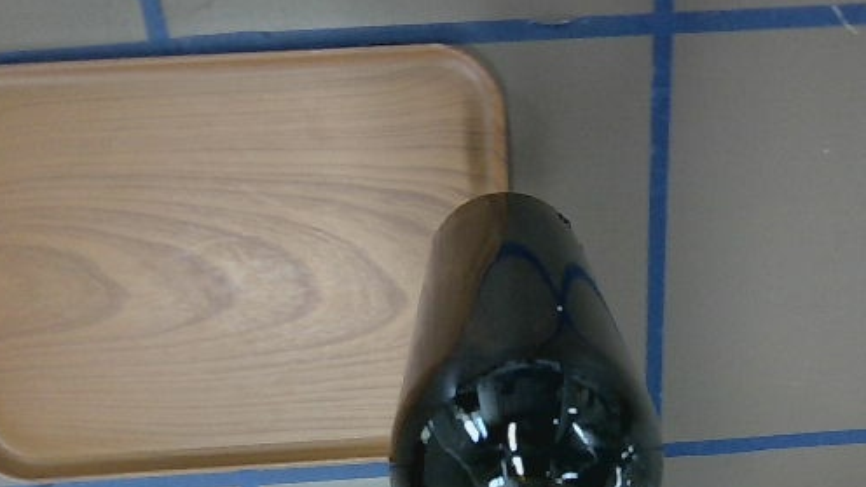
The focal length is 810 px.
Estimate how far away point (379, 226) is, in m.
0.43
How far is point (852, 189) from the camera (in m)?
0.43
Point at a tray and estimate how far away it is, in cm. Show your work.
Pixel: (175, 245)
Edges: (205, 56), (226, 467)
Size in the image = sqrt((226 - 205)^2 + (467 - 56)^2) = 412 px
Real size: about 22.8 cm
Depth = focal length * real size / size in the image = 810 * 22.8 / 412 = 44.8 cm
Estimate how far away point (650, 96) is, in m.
0.41
